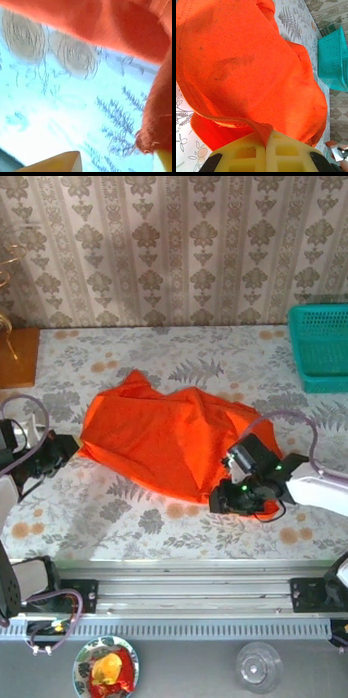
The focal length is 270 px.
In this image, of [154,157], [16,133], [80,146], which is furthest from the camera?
[16,133]

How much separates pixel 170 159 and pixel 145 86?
0.044 meters

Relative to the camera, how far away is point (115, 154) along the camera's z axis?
150 mm

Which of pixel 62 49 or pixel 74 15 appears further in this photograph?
pixel 62 49

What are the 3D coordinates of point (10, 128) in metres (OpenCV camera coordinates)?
(-0.058, 0.032, 0.215)

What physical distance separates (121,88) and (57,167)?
5.9cm

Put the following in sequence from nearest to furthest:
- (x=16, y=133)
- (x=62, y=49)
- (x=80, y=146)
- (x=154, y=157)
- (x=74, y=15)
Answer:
1. (x=154, y=157)
2. (x=74, y=15)
3. (x=62, y=49)
4. (x=80, y=146)
5. (x=16, y=133)

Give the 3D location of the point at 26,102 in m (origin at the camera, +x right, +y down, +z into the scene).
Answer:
(-0.040, 0.011, 0.186)

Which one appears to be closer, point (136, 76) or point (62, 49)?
point (136, 76)

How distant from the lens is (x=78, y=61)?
0.139 meters

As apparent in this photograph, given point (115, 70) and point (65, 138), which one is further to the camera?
point (65, 138)

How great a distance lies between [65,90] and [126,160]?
0.052 m

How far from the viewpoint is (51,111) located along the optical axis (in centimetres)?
17.2

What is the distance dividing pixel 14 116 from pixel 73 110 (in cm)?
6.4

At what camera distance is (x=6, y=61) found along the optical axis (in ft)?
0.597

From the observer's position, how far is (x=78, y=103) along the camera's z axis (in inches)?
6.00

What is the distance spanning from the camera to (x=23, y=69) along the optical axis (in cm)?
17.3

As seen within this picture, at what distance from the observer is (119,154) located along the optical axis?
0.486 ft

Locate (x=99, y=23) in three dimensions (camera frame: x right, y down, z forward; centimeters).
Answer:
(0.5, -2.6, 10.7)

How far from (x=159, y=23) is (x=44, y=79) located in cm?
8.8

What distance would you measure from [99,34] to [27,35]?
0.063m

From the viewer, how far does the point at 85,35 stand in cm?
11.4

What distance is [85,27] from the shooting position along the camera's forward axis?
0.112 meters
